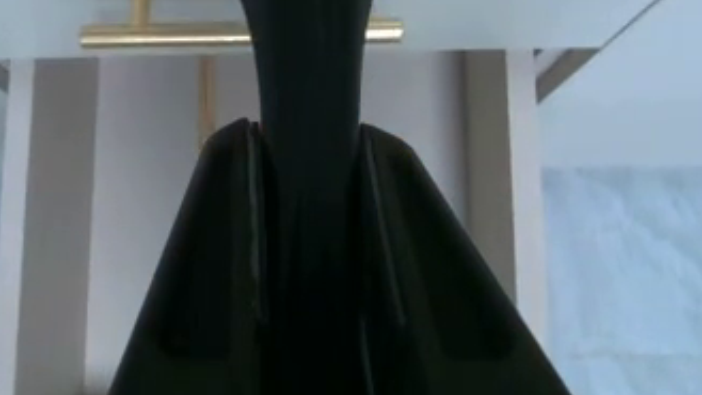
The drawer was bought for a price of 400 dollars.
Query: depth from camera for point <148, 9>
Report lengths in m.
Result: 0.318 m.
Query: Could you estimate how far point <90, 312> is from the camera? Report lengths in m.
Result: 0.554 m.
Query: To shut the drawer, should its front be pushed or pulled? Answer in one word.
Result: Push
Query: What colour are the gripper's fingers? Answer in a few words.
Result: Black or very dark.
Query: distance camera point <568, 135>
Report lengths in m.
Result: 0.704 m.
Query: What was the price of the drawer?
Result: The drawer cost 400 dollars.
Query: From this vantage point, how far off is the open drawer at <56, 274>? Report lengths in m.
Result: 0.483 m.
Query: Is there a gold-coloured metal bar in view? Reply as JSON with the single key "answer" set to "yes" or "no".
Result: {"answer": "yes"}
